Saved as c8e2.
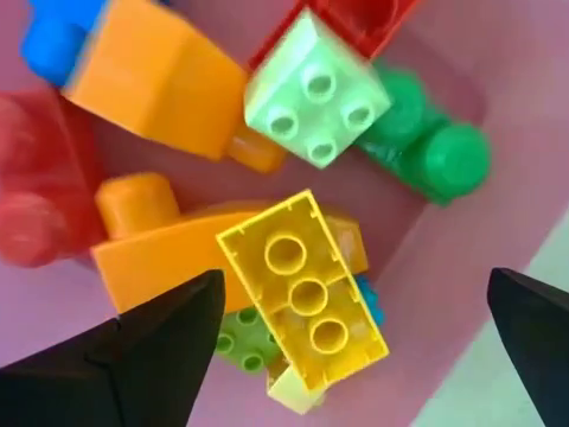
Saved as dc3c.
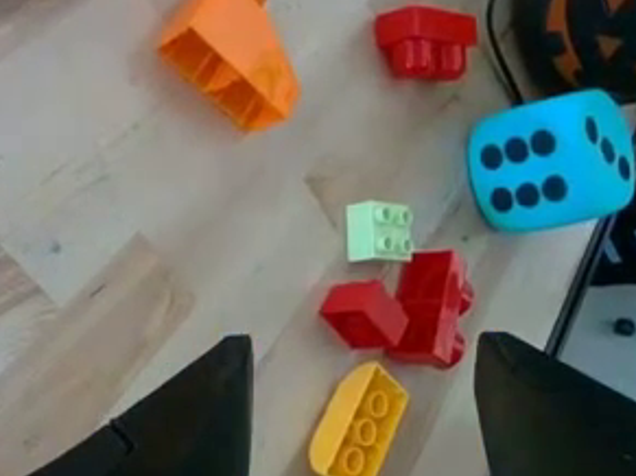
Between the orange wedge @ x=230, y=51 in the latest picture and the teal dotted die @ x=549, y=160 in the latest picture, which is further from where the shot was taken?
The teal dotted die.

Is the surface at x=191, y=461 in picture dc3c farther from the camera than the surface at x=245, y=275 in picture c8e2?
No.

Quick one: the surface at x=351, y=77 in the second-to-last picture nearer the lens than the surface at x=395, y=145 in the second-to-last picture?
Yes.

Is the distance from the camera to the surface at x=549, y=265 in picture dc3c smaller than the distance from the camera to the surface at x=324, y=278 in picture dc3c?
No.

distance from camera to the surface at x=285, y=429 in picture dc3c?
About 34.7 cm.

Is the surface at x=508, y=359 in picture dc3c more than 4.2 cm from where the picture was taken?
Yes.

